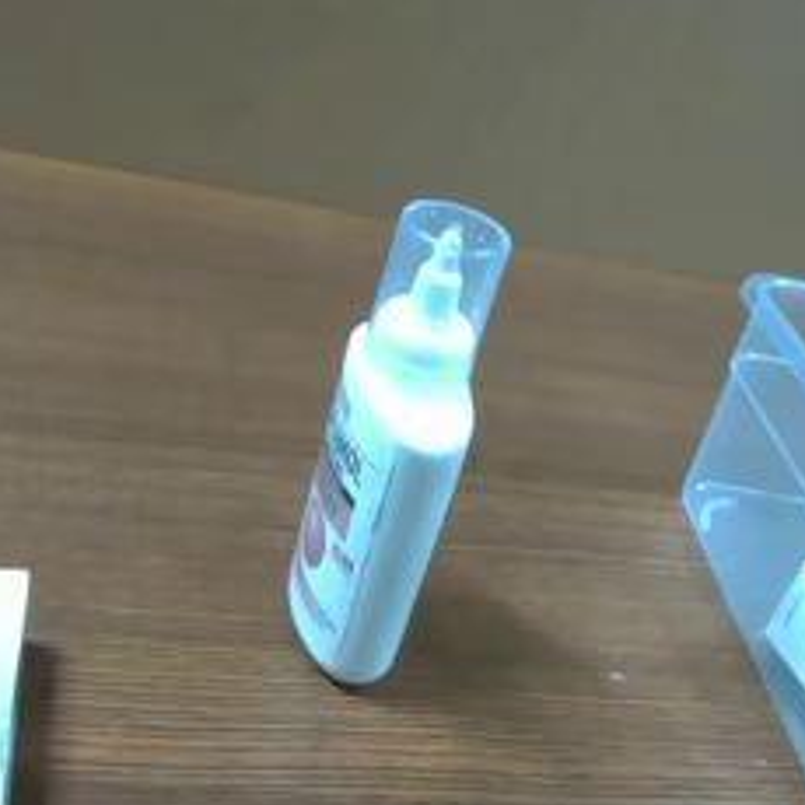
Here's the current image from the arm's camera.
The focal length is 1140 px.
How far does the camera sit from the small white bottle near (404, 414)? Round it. around 11 in
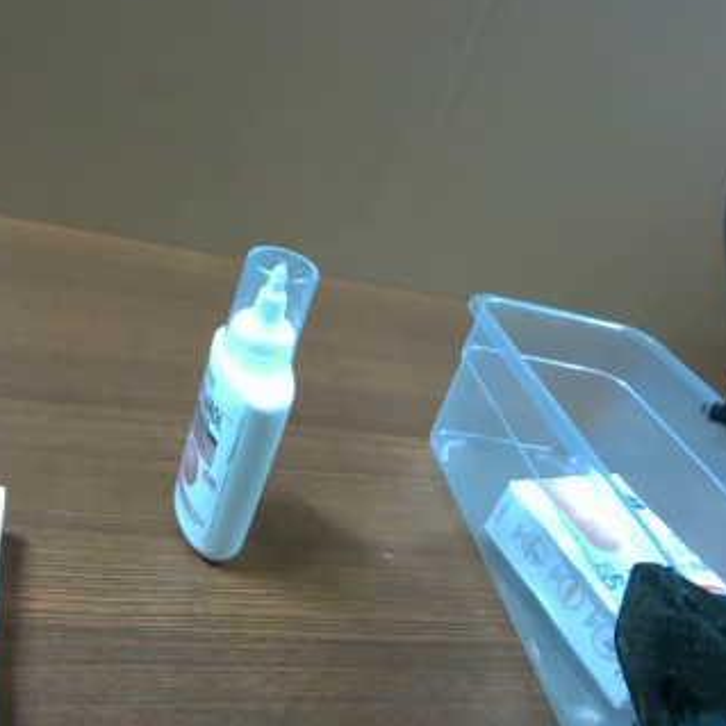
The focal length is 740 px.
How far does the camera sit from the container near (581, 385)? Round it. around 19 in
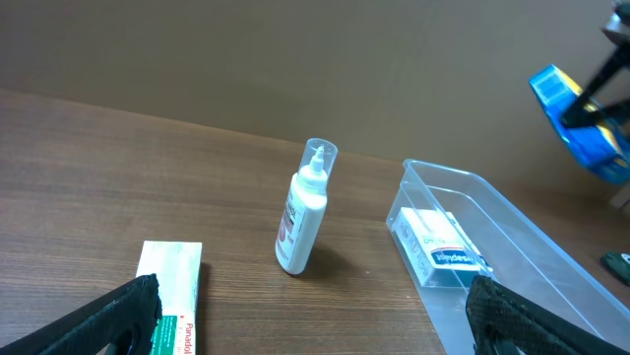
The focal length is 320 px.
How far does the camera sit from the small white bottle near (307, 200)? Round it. around 11 in
